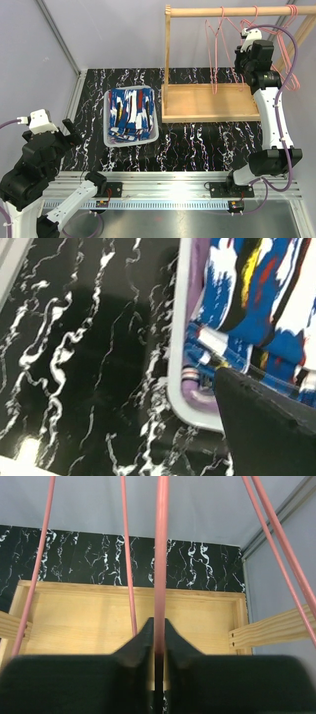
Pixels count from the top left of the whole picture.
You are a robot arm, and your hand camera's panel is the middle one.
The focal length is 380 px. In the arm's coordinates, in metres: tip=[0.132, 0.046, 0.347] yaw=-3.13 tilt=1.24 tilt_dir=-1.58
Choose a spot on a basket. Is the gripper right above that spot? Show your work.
Basket: pixel (179, 372)
Going straight down, the gripper lands at: (90, 443)
Gap right in the image ≈ 0.089 m
Gap up in the image ≈ 0.065 m
Image right, in the arm's axes = (cos(yaw), sin(yaw)) = (cos(-3.13), sin(-3.13)) = (-1.000, -0.012)
Image up, in the arm's axes = (-sin(yaw), cos(yaw)) = (0.012, -1.000)
Move = gap right · image right + gap up · image up = 0.089 · (-1.000, -0.012) + 0.065 · (0.012, -1.000) = (-0.088, -0.066) m
Target = tip + move = (0.132, 0.046) + (-0.088, -0.066) = (0.044, -0.020) m
Distance to move = √((-0.088)² + (-0.066)²) = 0.110 m
Lined up (within 0.02 m)? 0.110 ≥ 0.02, so no
